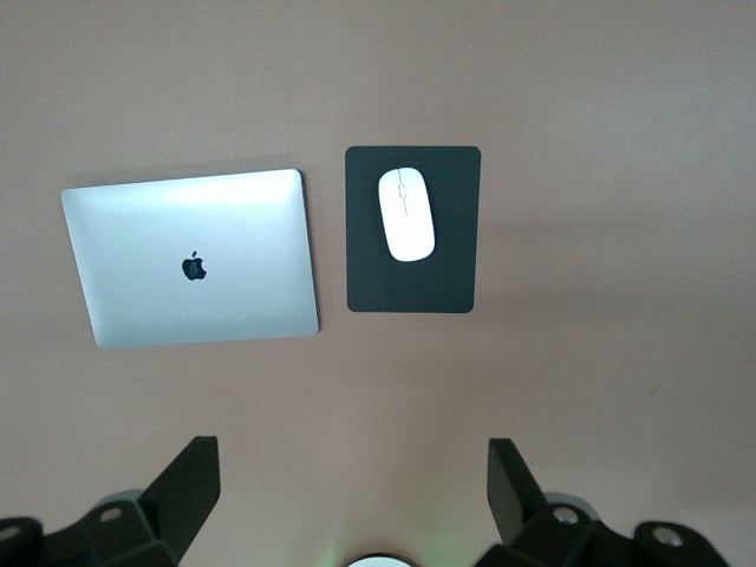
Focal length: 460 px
Shift needed to aim at the white mouse near (x=403, y=194), excluding any forward motion? Report lengths in millimeters. Answer: right: 35; up: 139
Would moving the gripper 240 millimetres in its pointing direction leave it still before the white mouse near (x=403, y=194)? Answer yes or no. Answer: Yes
